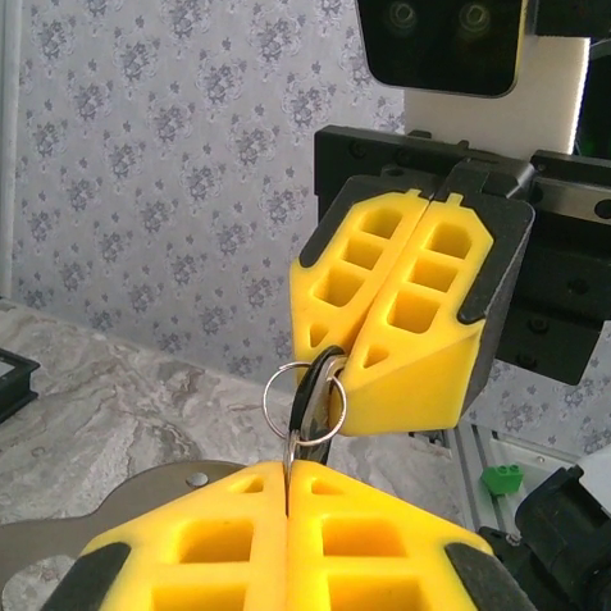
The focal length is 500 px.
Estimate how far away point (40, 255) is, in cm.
77.8
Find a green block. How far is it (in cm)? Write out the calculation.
Position in the image: (504, 479)
Opposite edges: (483, 482), (523, 478)
Span in pixels = √((523 - 483)² + (482 - 478)²) = 40 px
Physical span ≈ 4.5 cm
Distance = focal length · physical span / span in pixels = 500 · 4.5 / 40 = 56.2 cm
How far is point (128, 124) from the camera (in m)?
0.682
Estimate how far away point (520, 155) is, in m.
0.156
